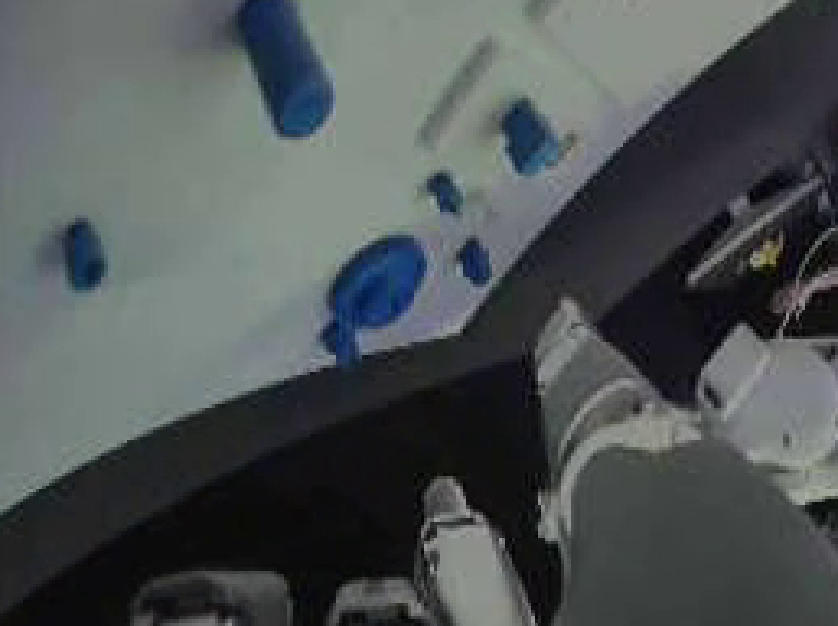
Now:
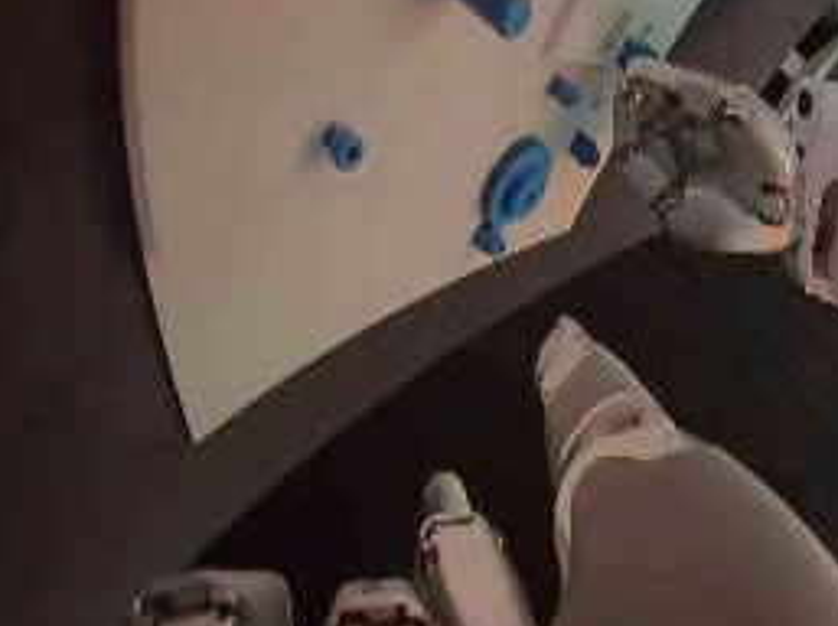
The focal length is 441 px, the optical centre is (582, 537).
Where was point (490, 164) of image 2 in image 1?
[342, 261]
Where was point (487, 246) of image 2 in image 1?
[334, 346]
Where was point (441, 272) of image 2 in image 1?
[275, 371]
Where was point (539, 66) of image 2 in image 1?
[414, 157]
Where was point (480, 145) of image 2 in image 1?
[324, 240]
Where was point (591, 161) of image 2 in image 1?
[484, 273]
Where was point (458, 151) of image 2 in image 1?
[288, 246]
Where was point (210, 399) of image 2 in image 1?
out of view
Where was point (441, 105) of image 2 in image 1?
[257, 192]
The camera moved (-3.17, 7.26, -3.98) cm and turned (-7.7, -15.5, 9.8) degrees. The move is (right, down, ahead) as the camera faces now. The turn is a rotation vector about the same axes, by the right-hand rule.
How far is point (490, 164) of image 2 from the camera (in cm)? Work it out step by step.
In image 1: (342, 261)
Lens distortion: too large to triangulate
Estimated depth ~ 24.5 cm
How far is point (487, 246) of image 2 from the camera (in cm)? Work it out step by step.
In image 1: (334, 346)
Lens distortion: too large to triangulate
Estimated depth ~ 30.1 cm
